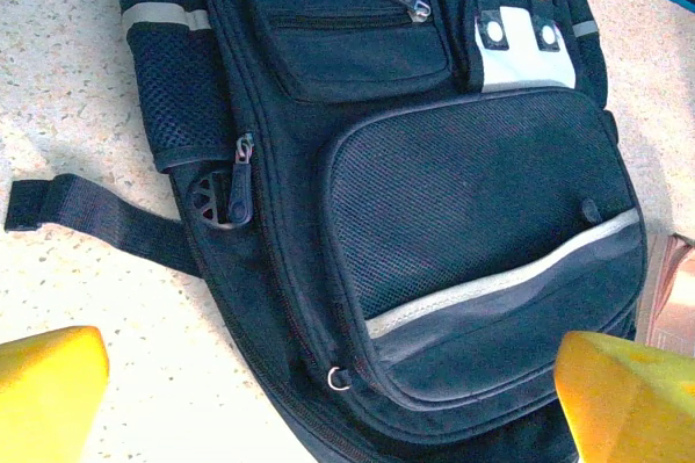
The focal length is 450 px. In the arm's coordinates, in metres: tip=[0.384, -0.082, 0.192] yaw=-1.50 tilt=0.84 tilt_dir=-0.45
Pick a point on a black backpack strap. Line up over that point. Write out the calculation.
Black backpack strap: pixel (92, 215)
Going straight down, the gripper lands at: (172, 317)
Error right in the image: about -0.046 m
Error up in the image: about 0.049 m
Image right, in the arm's axes = (cos(yaw), sin(yaw)) = (cos(-1.50), sin(-1.50)) = (0.071, -0.997)
Image up, in the arm's axes = (-sin(yaw), cos(yaw)) = (0.997, 0.071)
Move = error right * image right + error up * image up = -0.046 * (0.071, -0.997) + 0.049 * (0.997, 0.071) = (0.046, 0.049) m
Goal = tip + move = (0.384, -0.082) + (0.046, 0.049) = (0.430, -0.033) m
Length of the move = sqrt(0.046^2 + 0.049^2) = 0.067 m
Lined up before moving (within 0.02 m)? 0.067 >= 0.02, so no
